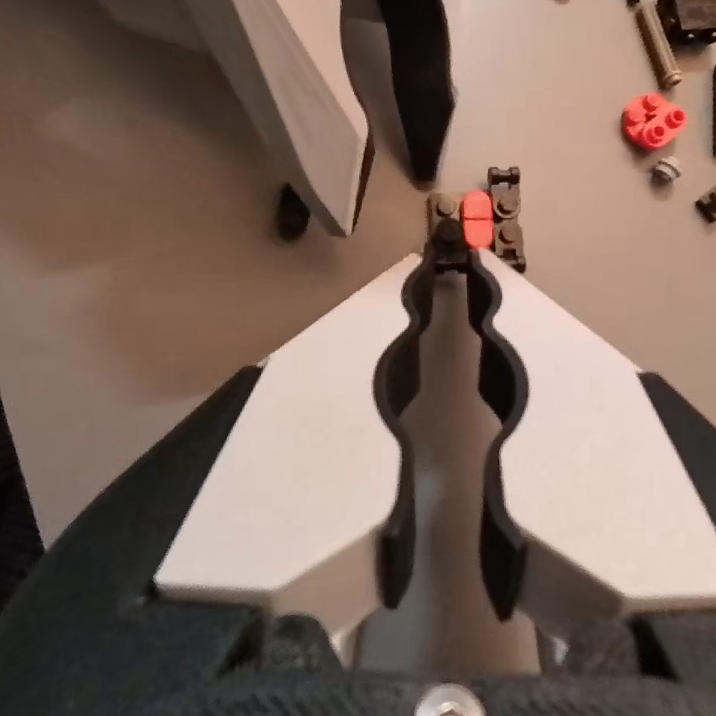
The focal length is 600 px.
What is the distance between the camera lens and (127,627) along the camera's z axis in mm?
68

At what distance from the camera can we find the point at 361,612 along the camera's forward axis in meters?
0.08

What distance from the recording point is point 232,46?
10.3 cm

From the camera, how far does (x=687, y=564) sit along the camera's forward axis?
0.208 feet

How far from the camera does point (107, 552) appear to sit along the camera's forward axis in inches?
2.95

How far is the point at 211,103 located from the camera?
6.27 inches

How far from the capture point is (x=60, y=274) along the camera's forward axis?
15.7 centimetres

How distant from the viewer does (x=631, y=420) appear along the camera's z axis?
8.1 centimetres

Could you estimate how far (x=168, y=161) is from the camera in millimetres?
158
